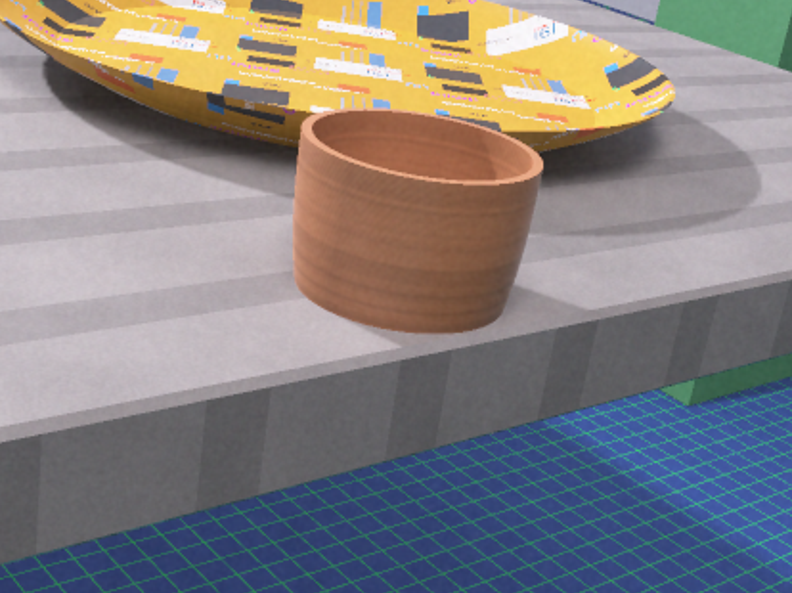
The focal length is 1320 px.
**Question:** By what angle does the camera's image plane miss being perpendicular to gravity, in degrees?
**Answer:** 68

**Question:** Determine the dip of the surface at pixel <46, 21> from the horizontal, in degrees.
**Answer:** 28

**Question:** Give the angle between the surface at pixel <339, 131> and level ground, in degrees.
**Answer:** 90

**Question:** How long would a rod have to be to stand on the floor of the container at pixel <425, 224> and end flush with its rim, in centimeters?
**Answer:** 3.5

